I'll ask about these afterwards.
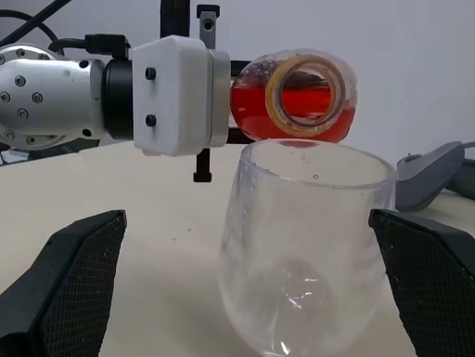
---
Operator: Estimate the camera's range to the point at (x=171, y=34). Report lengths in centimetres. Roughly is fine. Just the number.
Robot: 18
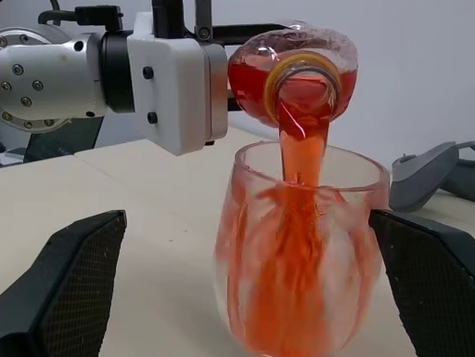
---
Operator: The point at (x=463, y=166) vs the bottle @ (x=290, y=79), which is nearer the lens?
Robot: bottle @ (x=290, y=79)
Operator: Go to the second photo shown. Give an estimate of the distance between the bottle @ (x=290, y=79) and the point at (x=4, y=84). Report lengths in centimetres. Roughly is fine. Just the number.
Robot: 16
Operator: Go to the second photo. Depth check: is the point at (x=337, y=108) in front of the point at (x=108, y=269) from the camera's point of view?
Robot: no
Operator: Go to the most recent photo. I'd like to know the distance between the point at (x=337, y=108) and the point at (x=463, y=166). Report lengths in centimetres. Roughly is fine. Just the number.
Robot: 49
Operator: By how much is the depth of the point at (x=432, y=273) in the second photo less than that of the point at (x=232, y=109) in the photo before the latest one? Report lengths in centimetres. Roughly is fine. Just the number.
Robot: 11
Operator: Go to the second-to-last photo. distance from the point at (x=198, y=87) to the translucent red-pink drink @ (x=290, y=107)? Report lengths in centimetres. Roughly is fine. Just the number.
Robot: 4
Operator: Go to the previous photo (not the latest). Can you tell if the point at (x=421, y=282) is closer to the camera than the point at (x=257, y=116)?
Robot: yes
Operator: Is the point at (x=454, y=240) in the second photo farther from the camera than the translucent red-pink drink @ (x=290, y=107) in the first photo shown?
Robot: no
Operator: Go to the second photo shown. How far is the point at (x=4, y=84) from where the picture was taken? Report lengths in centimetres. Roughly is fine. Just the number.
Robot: 19
